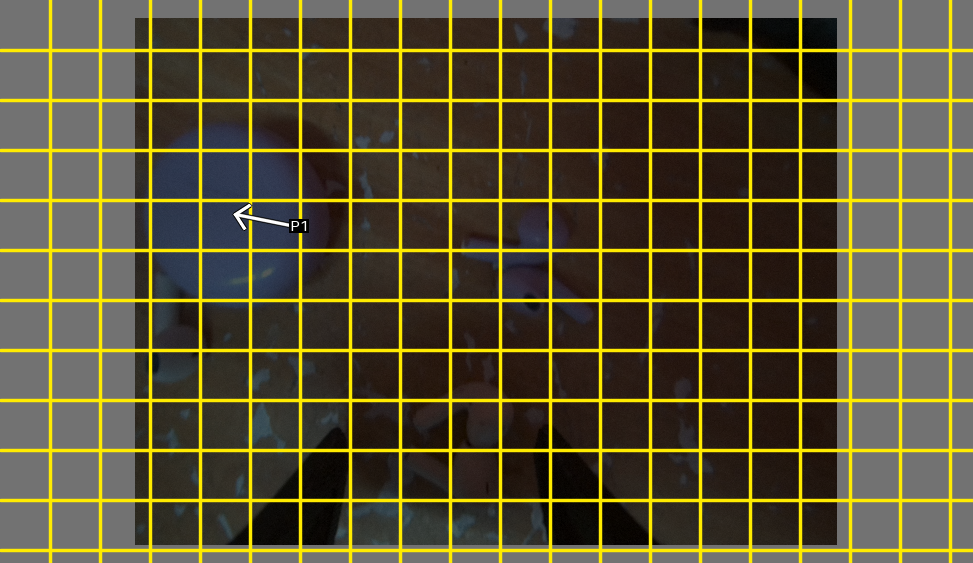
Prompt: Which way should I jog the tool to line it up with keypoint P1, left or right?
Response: left

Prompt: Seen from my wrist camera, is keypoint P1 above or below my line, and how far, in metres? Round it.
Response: 0.06 up

